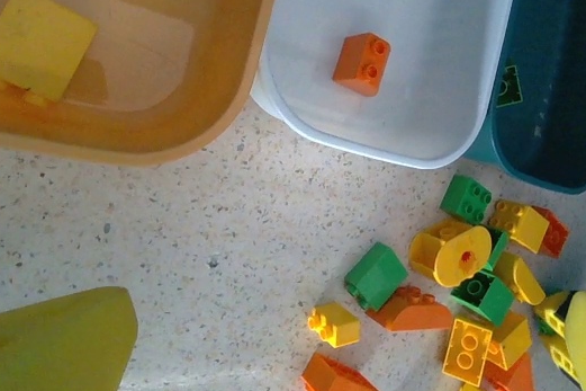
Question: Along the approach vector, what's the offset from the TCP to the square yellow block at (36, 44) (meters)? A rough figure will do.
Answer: 0.11m forward.

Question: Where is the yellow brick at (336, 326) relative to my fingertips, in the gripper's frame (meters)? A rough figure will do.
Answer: Go 0.01m left, 0.16m down and 0.13m forward.

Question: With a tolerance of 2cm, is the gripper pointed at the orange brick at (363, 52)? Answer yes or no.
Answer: Yes

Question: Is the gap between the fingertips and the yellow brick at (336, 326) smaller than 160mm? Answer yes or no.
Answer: No

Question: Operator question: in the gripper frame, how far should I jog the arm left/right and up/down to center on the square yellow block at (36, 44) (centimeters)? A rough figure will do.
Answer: The gripper should go 13cm left and 3cm up.

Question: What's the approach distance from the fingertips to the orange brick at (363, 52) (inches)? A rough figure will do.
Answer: About 8in along the axis.

